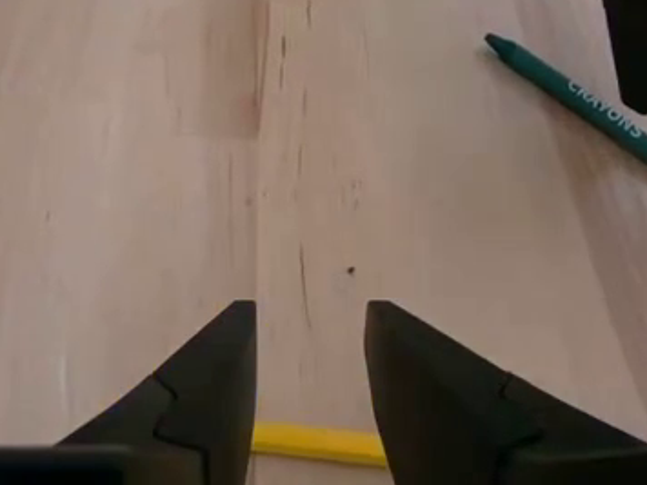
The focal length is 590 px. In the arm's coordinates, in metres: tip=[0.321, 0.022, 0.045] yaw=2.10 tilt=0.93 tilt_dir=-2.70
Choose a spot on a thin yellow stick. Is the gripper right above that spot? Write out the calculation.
Thin yellow stick: at (313, 440)
Spot straight below the gripper: (282, 407)
Error right in the image ≈ 0.008 m
Error up in the image ≈ -0.010 m
Image right, in the arm's axes = (cos(yaw), sin(yaw)) = (cos(2.10), sin(2.10)) = (-0.505, 0.863)
Image up, in the arm's axes = (-sin(yaw), cos(yaw)) = (-0.863, -0.505)
Move = error right × image right + error up × image up = 0.008 × (-0.505, 0.863) + (-0.010) × (-0.863, -0.505) = (0.005, 0.012) m
New position = tip + move = (0.321, 0.022) + (0.005, 0.012) = (0.326, 0.034) m
Distance to move = √(0.005² + 0.012²) = 0.013 m
Lined up (within 0.02 m)? 0.013 < 0.02, so yes
